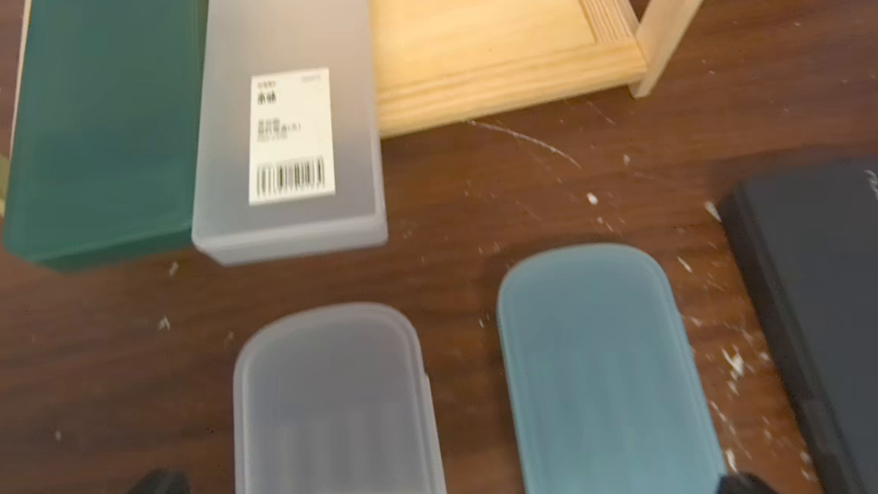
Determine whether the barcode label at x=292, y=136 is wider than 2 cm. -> Yes
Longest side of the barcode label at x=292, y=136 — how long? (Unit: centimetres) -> 5.4
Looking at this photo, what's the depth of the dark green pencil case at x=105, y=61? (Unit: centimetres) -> 22.2
